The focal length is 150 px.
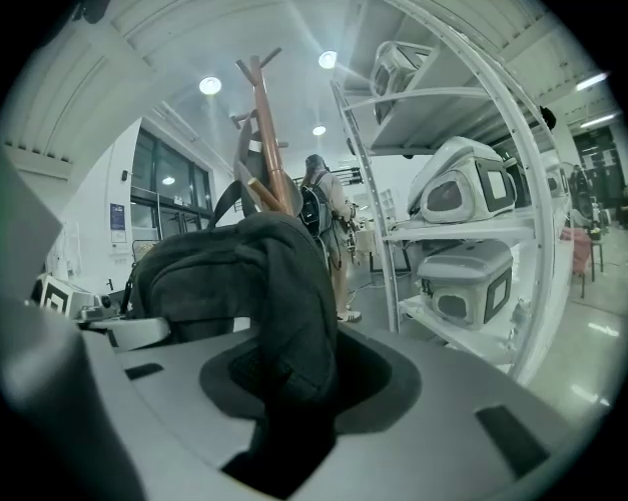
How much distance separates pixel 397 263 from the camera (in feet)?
7.601

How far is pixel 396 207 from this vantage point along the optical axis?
4148mm

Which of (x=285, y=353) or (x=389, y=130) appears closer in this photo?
(x=285, y=353)

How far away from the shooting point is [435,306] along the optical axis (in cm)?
47.7

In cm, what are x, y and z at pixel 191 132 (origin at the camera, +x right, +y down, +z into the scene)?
(-345.6, -337.5, 288.8)

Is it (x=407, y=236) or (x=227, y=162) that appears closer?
(x=407, y=236)

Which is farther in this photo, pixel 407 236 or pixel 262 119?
pixel 407 236

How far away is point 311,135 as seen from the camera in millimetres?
4834

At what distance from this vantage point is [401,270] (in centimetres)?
212.4

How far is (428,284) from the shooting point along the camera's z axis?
56.2cm

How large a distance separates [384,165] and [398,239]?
5.310m

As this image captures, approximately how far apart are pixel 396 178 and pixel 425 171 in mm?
4702

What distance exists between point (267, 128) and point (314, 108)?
5.244m

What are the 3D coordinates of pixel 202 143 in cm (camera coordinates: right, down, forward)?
(-344.3, -334.9, 345.2)

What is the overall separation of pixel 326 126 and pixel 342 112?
5330mm

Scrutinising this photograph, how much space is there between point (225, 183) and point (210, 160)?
3.863 ft

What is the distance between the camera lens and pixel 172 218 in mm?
3008

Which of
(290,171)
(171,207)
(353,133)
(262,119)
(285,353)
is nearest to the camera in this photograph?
(285,353)

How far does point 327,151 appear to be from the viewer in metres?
5.661

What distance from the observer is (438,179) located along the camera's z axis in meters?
0.340

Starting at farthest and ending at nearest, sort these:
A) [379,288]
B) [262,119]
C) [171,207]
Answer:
[171,207] → [379,288] → [262,119]

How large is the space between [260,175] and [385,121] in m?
0.514

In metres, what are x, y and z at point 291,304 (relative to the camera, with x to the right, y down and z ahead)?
(-0.012, 0.030, 0.080)
